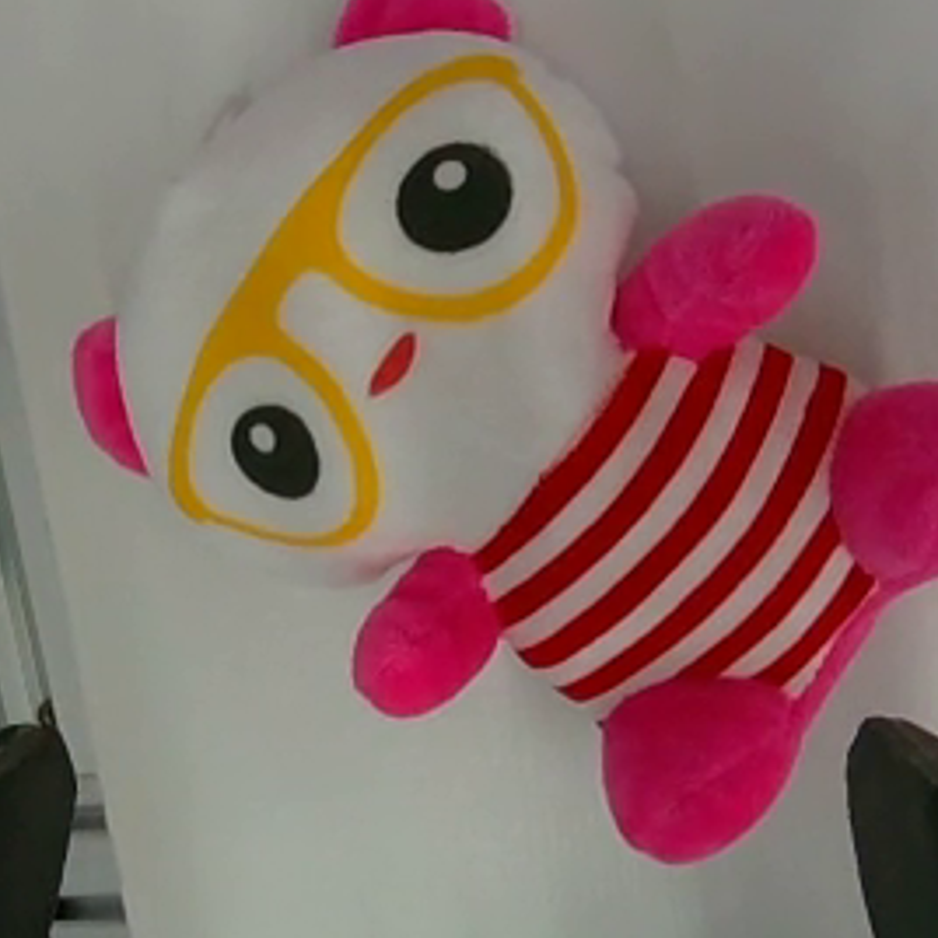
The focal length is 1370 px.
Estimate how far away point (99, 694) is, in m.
0.390
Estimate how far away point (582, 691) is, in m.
0.292
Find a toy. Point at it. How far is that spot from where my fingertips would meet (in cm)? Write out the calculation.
Where the fingertips would meet: pixel (453, 759), depth ≈ 14.9 cm
Toy: pixel (383, 355), depth ≈ 25.7 cm
Forward = object depth − fingertip depth = 25.7 − 14.9 = 10.8 cm
Right of the fingertips ≈ -1.3 cm
Down from the fingertips ≈ -6.2 cm
Straight-line distance = √(forward² + right² + down²) = √(10.8² + (-1.3)² + (-6.2)²) = 12.5 cm
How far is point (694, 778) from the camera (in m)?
0.265
